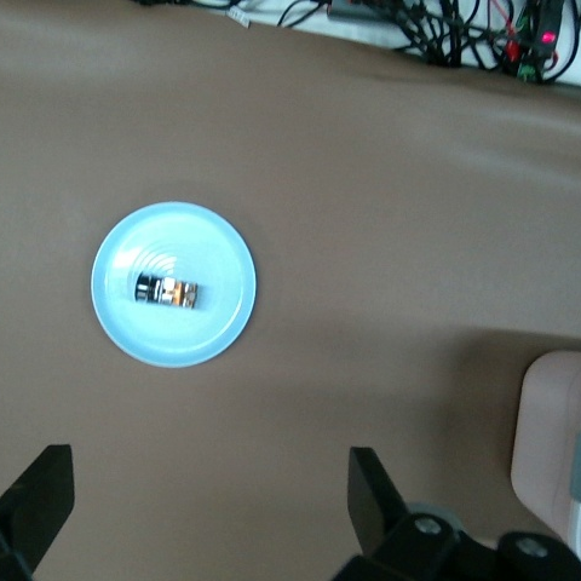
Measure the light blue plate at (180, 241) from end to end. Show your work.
Actual span ≈ 18.7 cm
Edge pixels: (115, 343), (231, 226)
Span in pixels = √((231 - 115)² + (343 - 226)²) = 165 px
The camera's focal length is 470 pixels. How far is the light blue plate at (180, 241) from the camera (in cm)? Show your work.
Depth = focal length · actual span / span in pixels = 470 · 18.7 / 165 = 53.3 cm
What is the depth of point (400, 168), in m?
0.56
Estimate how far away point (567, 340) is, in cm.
56.9
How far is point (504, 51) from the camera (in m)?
0.56
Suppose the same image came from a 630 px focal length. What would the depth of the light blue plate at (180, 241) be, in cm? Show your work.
Depth = focal length · actual span / span in pixels = 630 · 18.7 / 165 = 71.4 cm
